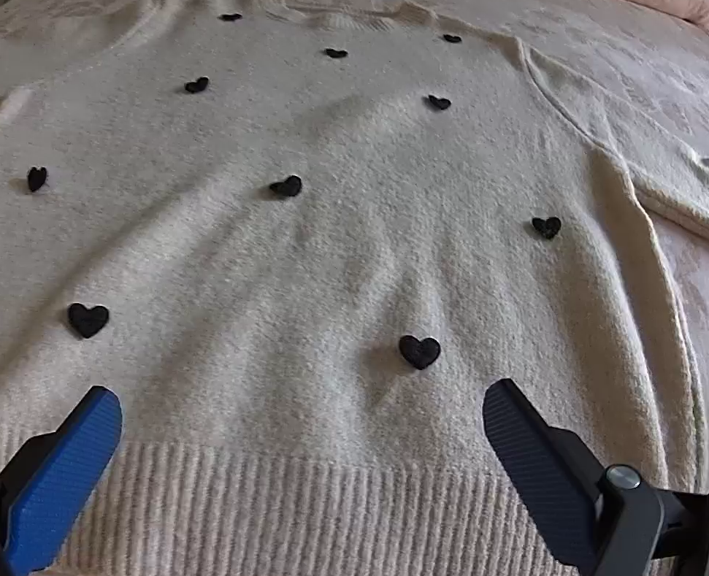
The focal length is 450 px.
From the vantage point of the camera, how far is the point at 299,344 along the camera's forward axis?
0.201 metres

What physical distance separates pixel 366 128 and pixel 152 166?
0.478ft

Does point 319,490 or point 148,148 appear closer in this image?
point 319,490

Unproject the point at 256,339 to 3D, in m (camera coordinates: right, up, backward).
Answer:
(-0.044, -0.023, -0.200)

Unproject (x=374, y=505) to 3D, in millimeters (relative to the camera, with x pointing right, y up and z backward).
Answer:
(10, -86, -165)

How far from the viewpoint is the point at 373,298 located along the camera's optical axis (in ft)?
0.729

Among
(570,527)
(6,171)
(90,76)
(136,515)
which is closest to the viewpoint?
(570,527)

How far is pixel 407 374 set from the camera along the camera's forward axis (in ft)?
0.657

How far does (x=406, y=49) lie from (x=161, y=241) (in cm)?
30.8

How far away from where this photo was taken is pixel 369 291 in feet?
0.735

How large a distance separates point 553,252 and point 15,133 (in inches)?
15.13

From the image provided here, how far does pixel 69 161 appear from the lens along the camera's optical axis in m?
0.246

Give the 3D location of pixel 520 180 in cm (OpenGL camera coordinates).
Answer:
(11.7, 7.2, -29.4)

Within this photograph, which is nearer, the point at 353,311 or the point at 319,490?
the point at 319,490

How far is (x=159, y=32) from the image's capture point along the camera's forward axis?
36.0 centimetres

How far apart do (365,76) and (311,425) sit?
11.37 inches

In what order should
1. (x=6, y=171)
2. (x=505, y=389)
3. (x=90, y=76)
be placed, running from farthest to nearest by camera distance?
(x=90, y=76), (x=6, y=171), (x=505, y=389)

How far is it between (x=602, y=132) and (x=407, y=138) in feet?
0.680

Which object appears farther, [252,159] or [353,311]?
[252,159]

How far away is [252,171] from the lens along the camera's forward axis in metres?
0.261

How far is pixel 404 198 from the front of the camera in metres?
0.266

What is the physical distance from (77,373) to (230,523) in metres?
0.093

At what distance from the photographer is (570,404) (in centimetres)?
20.3
